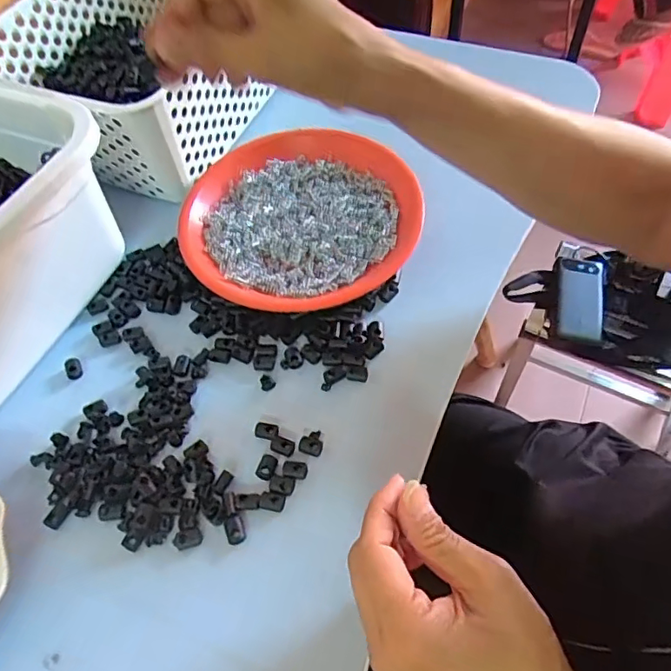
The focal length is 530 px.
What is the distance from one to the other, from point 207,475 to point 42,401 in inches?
5.50

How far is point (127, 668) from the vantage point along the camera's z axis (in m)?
0.291

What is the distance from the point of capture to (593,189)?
32.8cm

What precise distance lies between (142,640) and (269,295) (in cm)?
23.4

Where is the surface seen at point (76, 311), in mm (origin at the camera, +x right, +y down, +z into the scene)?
(-204, -19, 421)

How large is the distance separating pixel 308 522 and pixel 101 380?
18.5 centimetres

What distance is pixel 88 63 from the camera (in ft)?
1.607

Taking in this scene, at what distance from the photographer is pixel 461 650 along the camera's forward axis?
0.222m

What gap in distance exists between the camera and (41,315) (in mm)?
391

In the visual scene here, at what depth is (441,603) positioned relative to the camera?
23.7cm

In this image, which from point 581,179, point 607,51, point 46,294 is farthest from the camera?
point 607,51

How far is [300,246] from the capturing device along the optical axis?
17.11 inches

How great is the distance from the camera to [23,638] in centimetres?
29.5

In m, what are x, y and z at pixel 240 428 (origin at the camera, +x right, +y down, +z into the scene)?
(-0.064, 0.063, 0.361)

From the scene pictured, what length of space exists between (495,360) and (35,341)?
0.893 meters

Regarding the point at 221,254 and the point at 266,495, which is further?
the point at 221,254

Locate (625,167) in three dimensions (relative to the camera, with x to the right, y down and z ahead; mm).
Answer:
(174, -101, 320)

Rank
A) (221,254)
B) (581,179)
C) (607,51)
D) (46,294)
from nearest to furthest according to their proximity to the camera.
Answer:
(581,179), (46,294), (221,254), (607,51)

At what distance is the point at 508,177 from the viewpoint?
0.337 metres

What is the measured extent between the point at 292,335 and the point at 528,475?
10.52 inches

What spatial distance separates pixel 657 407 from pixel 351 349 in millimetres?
805

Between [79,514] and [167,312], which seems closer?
[79,514]

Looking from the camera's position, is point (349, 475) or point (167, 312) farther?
point (167, 312)
